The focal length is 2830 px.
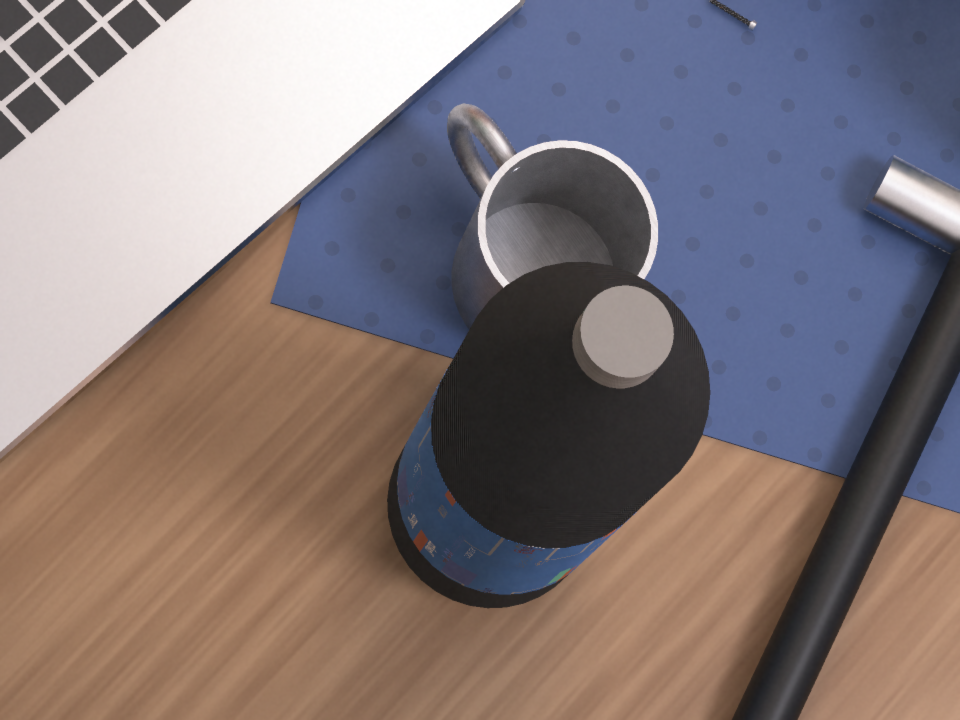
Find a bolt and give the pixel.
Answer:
(736,15)

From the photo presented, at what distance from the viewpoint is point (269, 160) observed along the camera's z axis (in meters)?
1.20

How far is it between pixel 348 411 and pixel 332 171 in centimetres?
10.3

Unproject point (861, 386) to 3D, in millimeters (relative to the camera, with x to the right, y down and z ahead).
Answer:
(166, 12, 1227)

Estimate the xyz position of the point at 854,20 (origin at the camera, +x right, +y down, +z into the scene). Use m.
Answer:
(0.168, -0.152, 1.266)

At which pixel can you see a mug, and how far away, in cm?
[543,210], 122.2 cm

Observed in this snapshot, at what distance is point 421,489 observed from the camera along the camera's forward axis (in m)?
1.08

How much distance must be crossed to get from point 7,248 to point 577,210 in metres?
0.24

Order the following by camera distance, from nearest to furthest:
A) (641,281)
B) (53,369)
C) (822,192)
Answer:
(641,281) → (53,369) → (822,192)

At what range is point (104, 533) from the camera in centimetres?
117.0

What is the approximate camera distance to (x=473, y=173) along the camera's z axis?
47.20 inches

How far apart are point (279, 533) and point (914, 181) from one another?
1.028 ft

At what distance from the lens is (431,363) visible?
1.21 meters

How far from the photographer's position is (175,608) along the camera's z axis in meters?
1.17

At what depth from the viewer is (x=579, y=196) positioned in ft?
3.94

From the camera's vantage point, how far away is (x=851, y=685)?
1.20m

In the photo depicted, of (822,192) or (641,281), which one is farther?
(822,192)

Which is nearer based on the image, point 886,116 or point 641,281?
point 641,281

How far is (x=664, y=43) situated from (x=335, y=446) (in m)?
0.23
